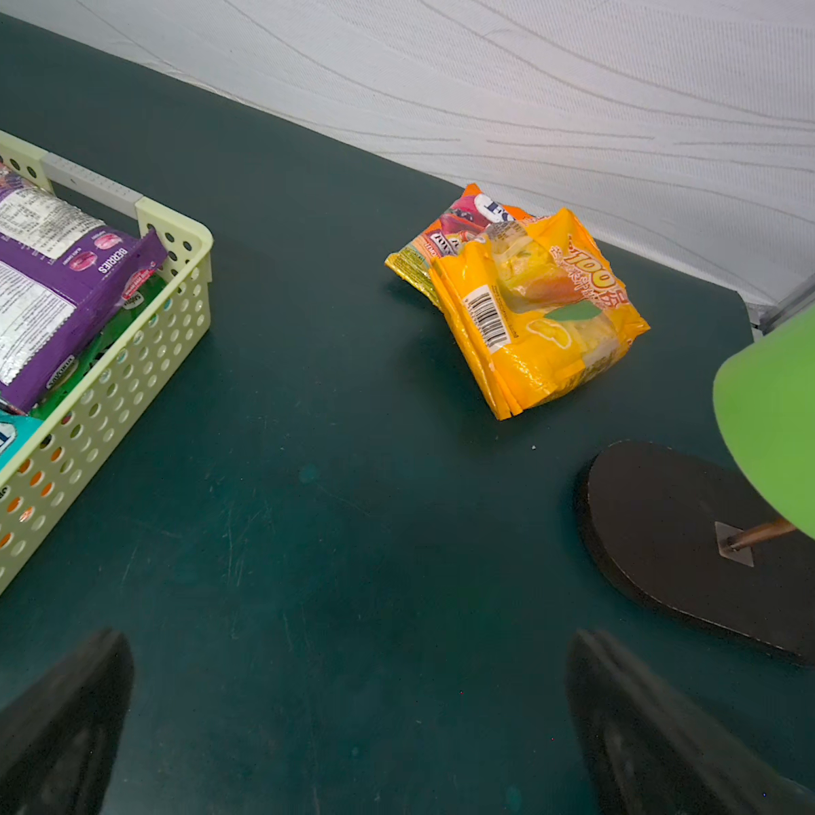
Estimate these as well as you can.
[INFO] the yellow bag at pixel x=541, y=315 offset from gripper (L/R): 157mm right
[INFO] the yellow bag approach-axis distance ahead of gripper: 293mm
